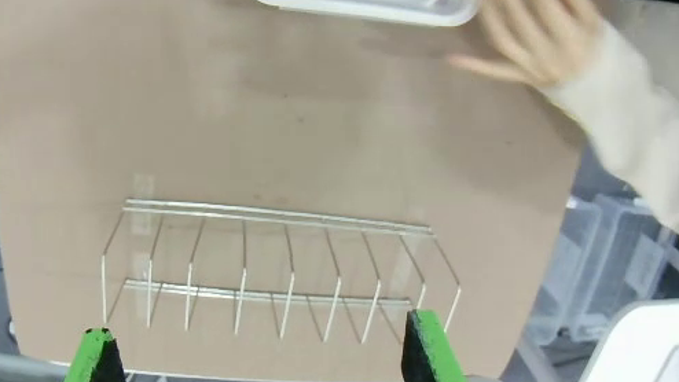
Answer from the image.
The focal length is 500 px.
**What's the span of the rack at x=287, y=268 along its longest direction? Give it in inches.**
15.0 inches.

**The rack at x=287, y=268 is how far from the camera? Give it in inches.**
19.6 inches.

